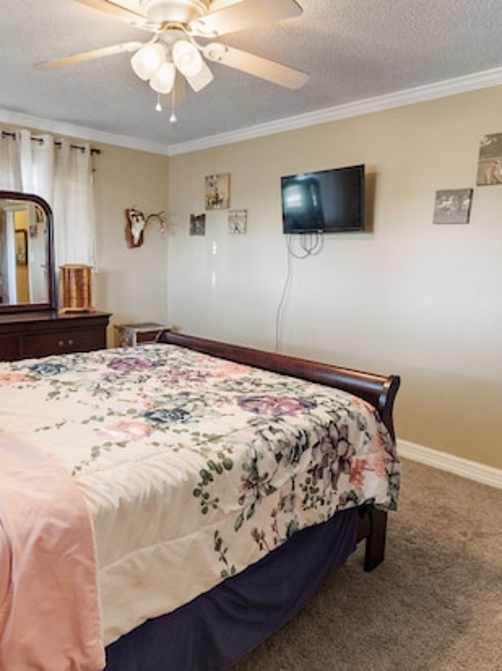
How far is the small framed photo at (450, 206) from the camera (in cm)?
277.5
